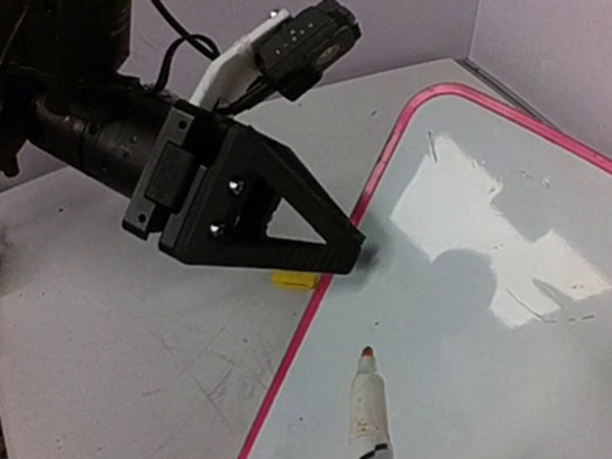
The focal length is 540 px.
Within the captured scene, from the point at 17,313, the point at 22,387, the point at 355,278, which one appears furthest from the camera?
the point at 17,313

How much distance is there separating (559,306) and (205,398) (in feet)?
0.981

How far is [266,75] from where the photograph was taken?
25.1cm

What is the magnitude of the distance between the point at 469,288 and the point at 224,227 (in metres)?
0.112

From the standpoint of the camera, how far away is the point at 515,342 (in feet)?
0.706

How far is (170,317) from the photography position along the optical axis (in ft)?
1.542

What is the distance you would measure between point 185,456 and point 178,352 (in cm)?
9.5

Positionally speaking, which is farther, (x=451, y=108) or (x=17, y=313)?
(x=17, y=313)

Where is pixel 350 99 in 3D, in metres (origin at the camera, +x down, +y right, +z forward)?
(-0.177, 0.058, 0.713)

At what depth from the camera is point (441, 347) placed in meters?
0.236

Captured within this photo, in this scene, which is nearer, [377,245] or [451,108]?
[451,108]

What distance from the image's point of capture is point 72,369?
43.3 centimetres

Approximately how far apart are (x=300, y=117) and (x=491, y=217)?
0.488 meters

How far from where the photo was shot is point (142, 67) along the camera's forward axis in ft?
2.049

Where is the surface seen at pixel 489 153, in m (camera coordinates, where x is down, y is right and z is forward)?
(-0.034, 0.080, 0.226)

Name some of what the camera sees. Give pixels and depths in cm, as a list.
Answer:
- whiteboard (583, 412): 19.5 cm
- marker (367, 448): 9.8 cm

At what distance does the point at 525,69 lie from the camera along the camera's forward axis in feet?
2.421

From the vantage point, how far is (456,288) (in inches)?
9.17
